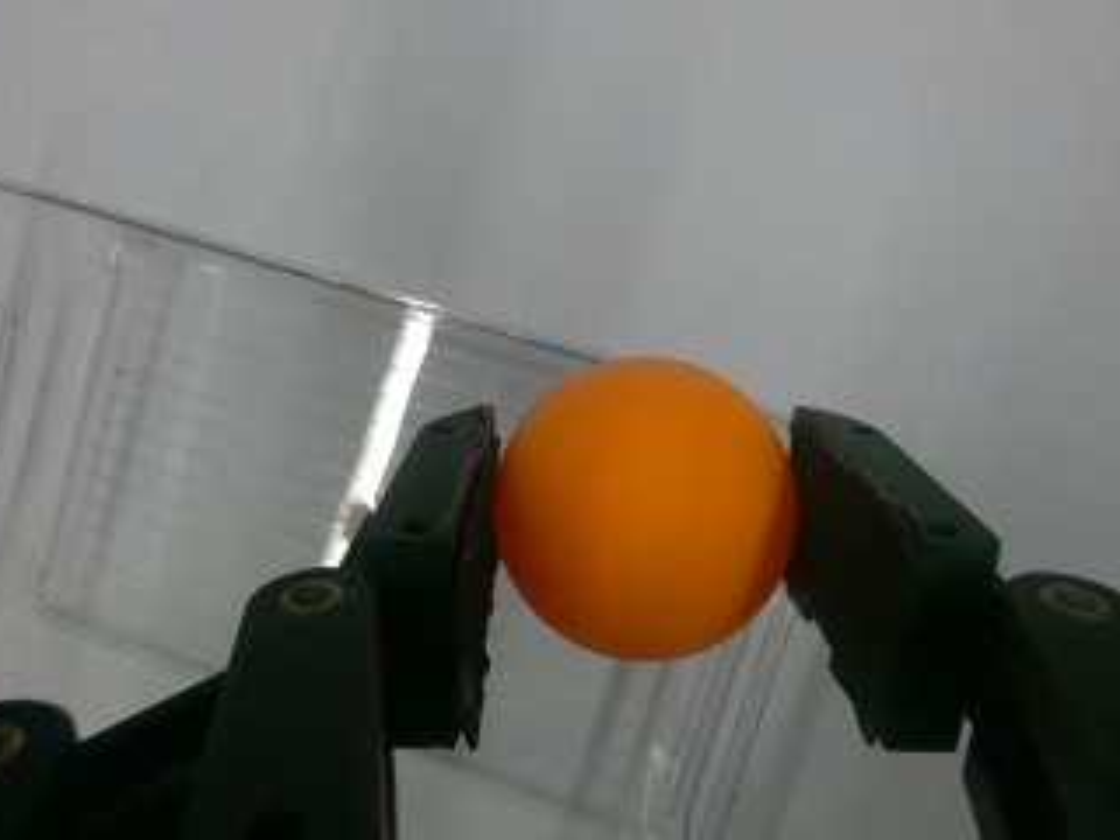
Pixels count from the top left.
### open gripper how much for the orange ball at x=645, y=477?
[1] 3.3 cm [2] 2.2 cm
1

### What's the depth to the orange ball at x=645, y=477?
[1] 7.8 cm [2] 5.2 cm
1

